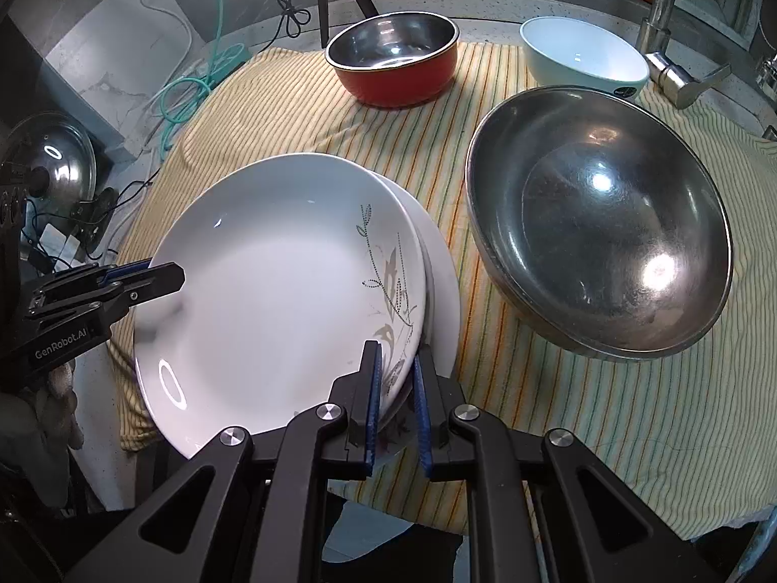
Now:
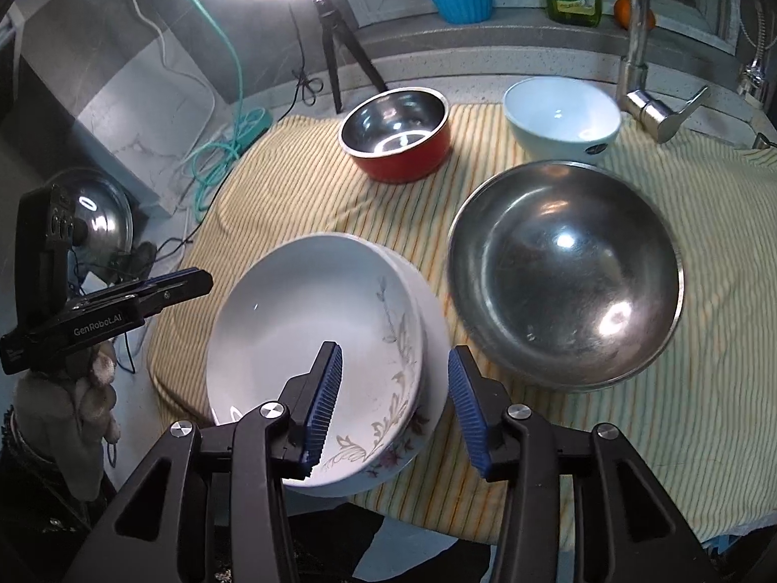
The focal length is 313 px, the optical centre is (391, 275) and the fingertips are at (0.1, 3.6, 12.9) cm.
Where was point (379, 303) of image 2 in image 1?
[359, 237]
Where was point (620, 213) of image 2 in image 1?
[658, 159]
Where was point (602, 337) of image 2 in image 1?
[637, 297]
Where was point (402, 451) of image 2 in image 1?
[394, 433]
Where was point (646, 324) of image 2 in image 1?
[687, 287]
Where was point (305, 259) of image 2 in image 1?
[276, 179]
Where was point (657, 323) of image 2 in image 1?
[699, 287]
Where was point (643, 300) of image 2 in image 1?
[683, 260]
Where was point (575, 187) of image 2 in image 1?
[610, 121]
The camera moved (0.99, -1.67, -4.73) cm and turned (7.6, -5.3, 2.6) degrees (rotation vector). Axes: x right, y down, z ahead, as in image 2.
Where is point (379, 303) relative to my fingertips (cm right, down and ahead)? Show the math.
Same point in image 1: (359, 237)
Lens distortion: small
Corrected for the turn = (359, 237) rotated by (-7.6, 5.3, -2.6) degrees = (387, 280)
Disparity in y = 280 - 303 = -23 px
Pixels from centre = 280 - 275 = 5 px
Depth = (focal length * move down - pixels from centre * move ahead) / disparity = (313 * (-1.67) - 5 * (-4.73)) / (-23) = (-522.71 - (-23.65)) / (-23) = -499.06 / (-23) = 21.7 cm
Right of the camera = (x - centre x) * depth / focal length = (379 - 391) * 21.7 / 313 = -0.8 cm
Down from the camera = (y - centre y) * depth / focal length = (303 - 275) * 21.7 / 313 = 1.9 cm
From the fingertips = (right, down, depth) - fingertips = (-0.8, 1.9, 21.7) - (0.1, 3.6, 12.9) = (-0.9, -1.7, 8.8) cm
Would the fingertips close on that exact spot? no
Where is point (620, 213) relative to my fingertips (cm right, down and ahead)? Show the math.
Same point in image 1: (658, 159)
Lens distortion: too large to triangulate
Depth by eye ≈ 15.8 cm
Right of the camera ≈ 14.7 cm
Down from the camera ≈ -4.0 cm
From the fingertips = (right, down, depth) - fingertips = (14.7, -4.0, 15.8) - (0.1, 3.6, 12.9) = (14.6, -7.6, 2.9) cm
Would the fingertips close on that exact spot? no
